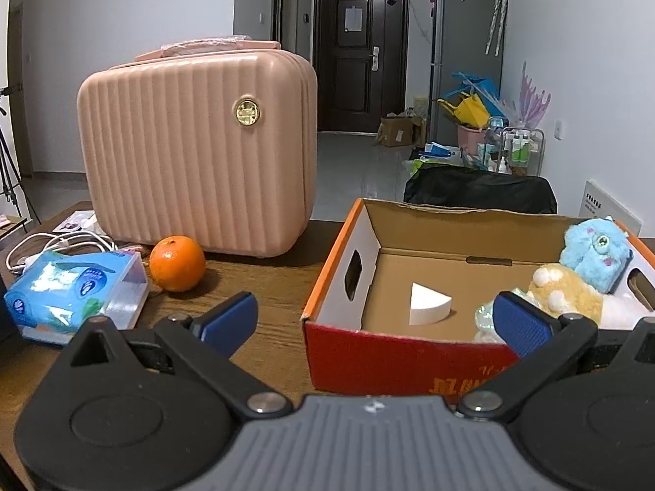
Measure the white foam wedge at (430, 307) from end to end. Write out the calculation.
Actual span ≈ 3.3 cm
Edge pixels: (429, 324), (432, 289)
Span in pixels = √((432 - 429)² + (324 - 289)²) = 35 px
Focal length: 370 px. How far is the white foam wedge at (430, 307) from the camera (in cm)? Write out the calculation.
Depth = focal length · actual span / span in pixels = 370 · 3.3 / 35 = 34.9 cm
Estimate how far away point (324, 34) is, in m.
4.276
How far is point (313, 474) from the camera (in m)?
0.042
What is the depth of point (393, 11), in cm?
412.8
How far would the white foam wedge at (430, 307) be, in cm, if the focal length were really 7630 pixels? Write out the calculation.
Depth = focal length · actual span / span in pixels = 7630 · 3.3 / 35 = 719.4 cm
